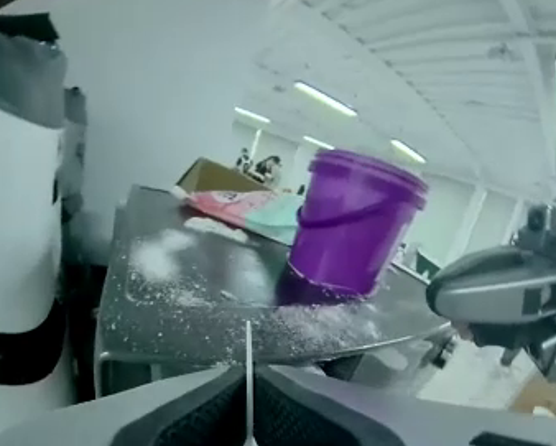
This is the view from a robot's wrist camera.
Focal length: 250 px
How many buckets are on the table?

There is one bucket on the table.

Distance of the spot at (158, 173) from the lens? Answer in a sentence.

From the viewpoint of this photo, the spot at (158, 173) is 136cm away.

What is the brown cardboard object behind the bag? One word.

Box

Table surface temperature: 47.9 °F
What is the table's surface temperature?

47.9 °F

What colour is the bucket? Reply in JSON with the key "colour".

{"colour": "purple"}

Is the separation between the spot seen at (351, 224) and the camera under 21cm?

No.

